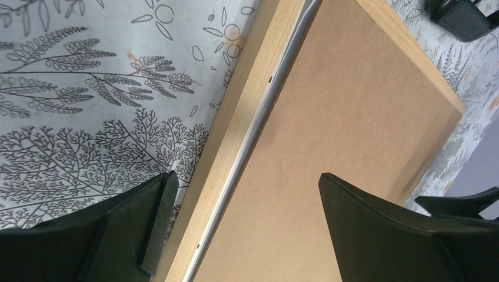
How far in front of the tool tip does the brown board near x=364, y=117 sit along the gripper's pointing direction, ignoring sideways offset?
=> 8.7 cm
Give the horizontal offset in the image from the fingertips to the brown board.
=> 10.7 cm to the right
